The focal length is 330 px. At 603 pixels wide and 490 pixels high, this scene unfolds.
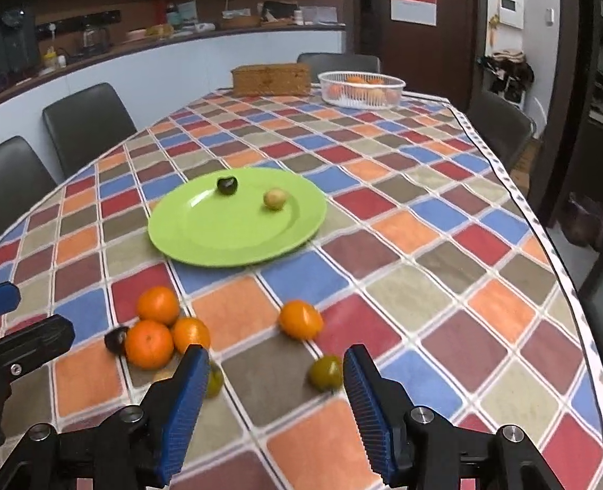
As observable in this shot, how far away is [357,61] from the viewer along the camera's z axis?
4.007ft

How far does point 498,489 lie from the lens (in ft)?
0.168

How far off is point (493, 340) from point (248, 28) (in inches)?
84.66

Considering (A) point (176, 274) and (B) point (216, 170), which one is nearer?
(A) point (176, 274)

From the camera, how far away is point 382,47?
2027 millimetres

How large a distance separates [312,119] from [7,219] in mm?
875

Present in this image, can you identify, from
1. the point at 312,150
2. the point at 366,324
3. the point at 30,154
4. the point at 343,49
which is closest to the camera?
the point at 366,324

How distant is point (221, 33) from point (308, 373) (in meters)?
2.172

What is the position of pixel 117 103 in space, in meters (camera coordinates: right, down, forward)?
(-0.733, -0.589, 1.089)

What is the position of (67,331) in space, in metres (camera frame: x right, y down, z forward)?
(-0.105, 0.038, 0.116)

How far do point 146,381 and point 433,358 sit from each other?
23.7 centimetres

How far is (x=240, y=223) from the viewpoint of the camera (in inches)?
15.41

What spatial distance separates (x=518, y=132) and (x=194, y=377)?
28.92 inches

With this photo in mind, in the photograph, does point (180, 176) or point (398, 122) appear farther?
point (398, 122)

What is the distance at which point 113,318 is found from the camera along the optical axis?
0.276 metres

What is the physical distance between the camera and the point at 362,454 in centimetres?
18.5

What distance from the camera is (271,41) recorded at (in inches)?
69.30

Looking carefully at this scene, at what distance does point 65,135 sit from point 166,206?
34.59 inches

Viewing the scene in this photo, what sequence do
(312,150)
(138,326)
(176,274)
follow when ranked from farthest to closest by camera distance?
1. (312,150)
2. (176,274)
3. (138,326)

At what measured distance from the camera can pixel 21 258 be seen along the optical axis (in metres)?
0.354

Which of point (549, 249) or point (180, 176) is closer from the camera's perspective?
point (549, 249)

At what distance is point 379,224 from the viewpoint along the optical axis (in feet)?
1.296

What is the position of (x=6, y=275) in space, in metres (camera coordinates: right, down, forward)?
(-0.417, 0.037, 0.323)
